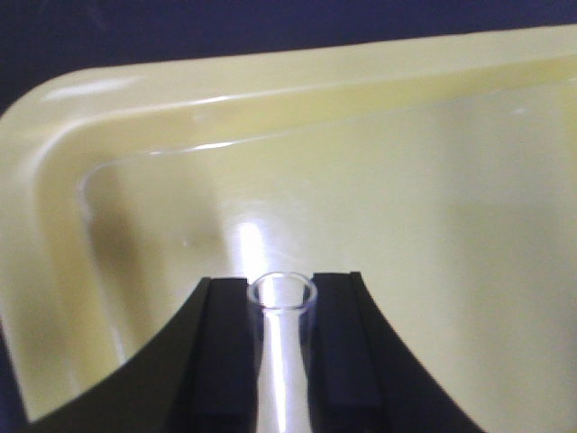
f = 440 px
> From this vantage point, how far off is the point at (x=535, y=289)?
The point at (x=535, y=289) appears at a camera distance of 26 centimeters.
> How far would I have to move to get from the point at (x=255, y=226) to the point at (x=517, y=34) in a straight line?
The actual distance between the point at (x=255, y=226) and the point at (x=517, y=34) is close to 15 centimeters.
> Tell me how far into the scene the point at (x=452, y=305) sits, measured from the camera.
Seen from the camera, the point at (x=452, y=305) lies at a depth of 23 centimeters.
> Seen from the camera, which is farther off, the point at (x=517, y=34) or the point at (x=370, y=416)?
Given the point at (x=517, y=34) and the point at (x=370, y=416), the farther one from the lens is the point at (x=517, y=34).
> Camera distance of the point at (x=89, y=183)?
The scene depth at the point at (x=89, y=183) is 15 centimeters.
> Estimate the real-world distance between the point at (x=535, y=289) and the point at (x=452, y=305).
The real-world distance between the point at (x=535, y=289) and the point at (x=452, y=305) is approximately 6 centimeters.
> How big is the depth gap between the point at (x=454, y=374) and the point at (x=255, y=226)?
The range offset of the point at (x=454, y=374) beyond the point at (x=255, y=226) is 5 centimeters.
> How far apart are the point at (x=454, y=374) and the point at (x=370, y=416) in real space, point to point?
Measured in 3D, the distance from the point at (x=454, y=374) to the point at (x=370, y=416) is 19 centimeters.
